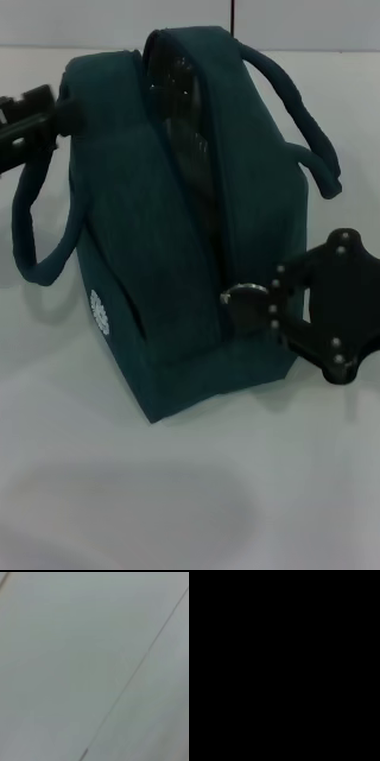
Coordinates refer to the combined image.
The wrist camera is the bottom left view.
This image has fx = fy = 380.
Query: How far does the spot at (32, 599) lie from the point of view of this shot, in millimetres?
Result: Close to 439 mm.
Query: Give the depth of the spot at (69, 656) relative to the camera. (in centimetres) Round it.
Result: The spot at (69, 656) sits about 54 cm away.
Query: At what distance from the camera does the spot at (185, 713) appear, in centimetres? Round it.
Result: That's 108 cm.
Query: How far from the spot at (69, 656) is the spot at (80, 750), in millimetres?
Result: Best guess: 229 mm.
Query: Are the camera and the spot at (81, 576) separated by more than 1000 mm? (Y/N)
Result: N
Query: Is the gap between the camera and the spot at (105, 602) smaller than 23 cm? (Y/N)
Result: N
